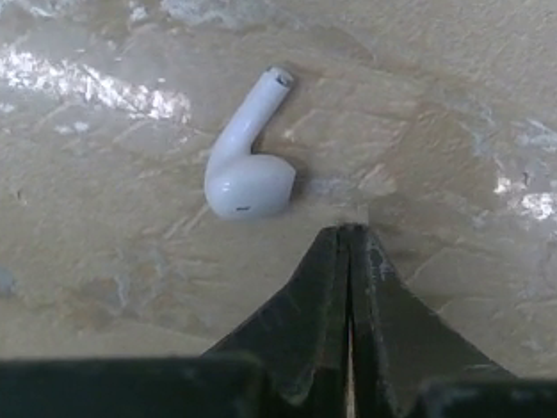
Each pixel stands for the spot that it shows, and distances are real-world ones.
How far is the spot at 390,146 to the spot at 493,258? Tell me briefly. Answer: Looks like 33 millimeters.
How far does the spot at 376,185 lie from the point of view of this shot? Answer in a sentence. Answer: That's 148 millimeters.
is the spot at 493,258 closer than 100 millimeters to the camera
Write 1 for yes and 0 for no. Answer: 0
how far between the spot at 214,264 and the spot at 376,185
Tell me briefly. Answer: Best guess: 41 millimeters.
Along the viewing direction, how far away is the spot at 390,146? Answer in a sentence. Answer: Its depth is about 144 millimeters.
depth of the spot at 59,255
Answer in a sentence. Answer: The spot at 59,255 sits about 166 millimeters away.
